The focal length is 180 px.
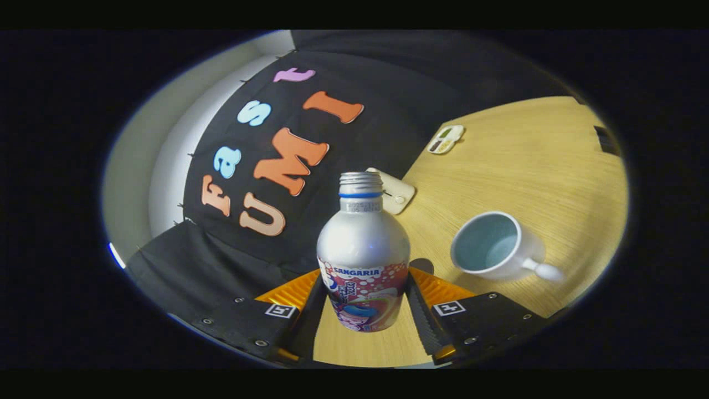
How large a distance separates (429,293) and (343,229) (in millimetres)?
68

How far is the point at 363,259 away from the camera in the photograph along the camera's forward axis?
0.095m

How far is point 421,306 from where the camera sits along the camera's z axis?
0.080 m

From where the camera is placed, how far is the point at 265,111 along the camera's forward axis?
58.2 centimetres

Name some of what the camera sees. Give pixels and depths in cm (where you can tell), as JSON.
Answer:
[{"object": "black cloth wall", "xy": [387, 88]}, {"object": "wooden table", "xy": [532, 166]}, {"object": "white cup", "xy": [492, 246]}, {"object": "silver bottle", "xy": [363, 244], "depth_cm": 9.7}, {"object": "beige square coaster", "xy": [397, 194], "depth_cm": 45.3}]

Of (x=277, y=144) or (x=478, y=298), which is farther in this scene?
(x=277, y=144)

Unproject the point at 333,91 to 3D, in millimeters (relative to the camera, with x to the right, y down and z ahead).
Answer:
(-92, -504, 555)

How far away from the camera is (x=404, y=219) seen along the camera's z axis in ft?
1.370

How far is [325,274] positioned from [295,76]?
808mm

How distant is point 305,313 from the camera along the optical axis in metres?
0.077

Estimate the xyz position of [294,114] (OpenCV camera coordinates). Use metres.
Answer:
(-0.248, -0.412, 0.594)

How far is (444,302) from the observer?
78 millimetres

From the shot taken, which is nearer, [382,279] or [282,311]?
[282,311]

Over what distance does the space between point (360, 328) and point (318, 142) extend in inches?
26.45

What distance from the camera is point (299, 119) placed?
0.602 m

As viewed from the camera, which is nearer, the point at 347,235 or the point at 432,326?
the point at 432,326

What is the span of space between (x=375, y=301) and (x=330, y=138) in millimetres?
655

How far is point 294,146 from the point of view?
644 millimetres
